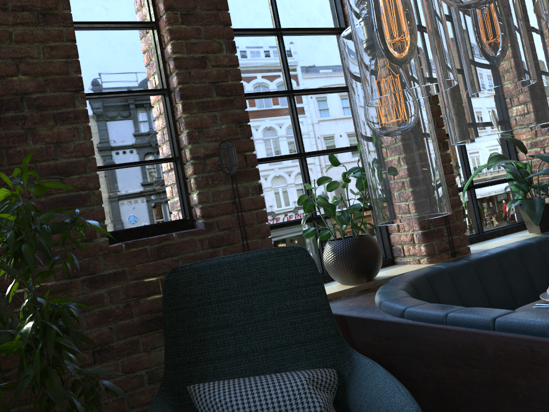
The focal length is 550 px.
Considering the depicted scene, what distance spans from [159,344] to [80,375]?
47cm

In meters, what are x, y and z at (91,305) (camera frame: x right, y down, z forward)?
(-0.68, 0.38, 2.01)

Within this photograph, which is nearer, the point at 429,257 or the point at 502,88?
the point at 502,88

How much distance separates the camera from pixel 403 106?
575 mm

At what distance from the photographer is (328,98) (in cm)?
307

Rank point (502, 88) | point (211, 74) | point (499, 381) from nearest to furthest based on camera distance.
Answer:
point (502, 88) < point (499, 381) < point (211, 74)

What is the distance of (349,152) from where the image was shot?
3.11 metres

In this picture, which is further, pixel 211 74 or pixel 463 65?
pixel 211 74

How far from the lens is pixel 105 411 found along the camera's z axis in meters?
2.00

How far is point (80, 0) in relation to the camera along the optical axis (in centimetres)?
224

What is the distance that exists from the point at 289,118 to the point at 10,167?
150 centimetres

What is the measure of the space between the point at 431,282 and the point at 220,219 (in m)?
1.05

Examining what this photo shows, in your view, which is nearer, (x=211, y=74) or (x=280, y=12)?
(x=211, y=74)

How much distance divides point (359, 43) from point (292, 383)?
5.10 feet

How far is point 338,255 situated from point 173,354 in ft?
3.22

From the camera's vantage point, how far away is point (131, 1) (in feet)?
7.74

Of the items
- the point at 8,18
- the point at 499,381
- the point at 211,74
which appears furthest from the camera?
the point at 211,74

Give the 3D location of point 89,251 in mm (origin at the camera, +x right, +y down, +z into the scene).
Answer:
(-701, 176, 2021)

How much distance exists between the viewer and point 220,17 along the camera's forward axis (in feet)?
7.96

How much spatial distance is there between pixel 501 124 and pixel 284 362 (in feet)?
5.77

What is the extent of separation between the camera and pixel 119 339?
2.05 metres

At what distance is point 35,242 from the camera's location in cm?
156

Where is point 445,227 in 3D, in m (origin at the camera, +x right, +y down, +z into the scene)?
(0.90, 0.11, 3.02)
